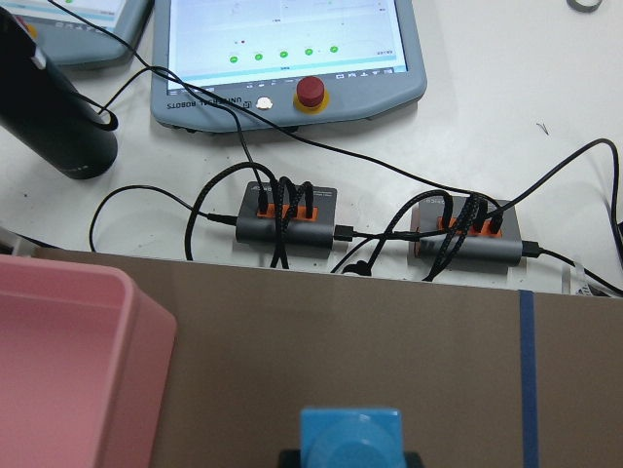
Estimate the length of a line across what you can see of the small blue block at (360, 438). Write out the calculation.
Real size ≈ 3.2 cm
Endpoints: (300, 438), (402, 438)
Size in the image = 402 - 300 = 102 px
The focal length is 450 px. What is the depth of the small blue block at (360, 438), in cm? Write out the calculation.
Distance from the camera = focal length · real size / size in the image = 450 · 3.2 / 102 = 14.1 cm
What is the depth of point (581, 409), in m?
0.302
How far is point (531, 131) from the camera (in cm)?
49.8
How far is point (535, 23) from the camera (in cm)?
54.9
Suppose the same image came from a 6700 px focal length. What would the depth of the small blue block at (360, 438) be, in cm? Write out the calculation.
Distance from the camera = focal length · real size / size in the image = 6700 · 3.2 / 102 = 210.2 cm
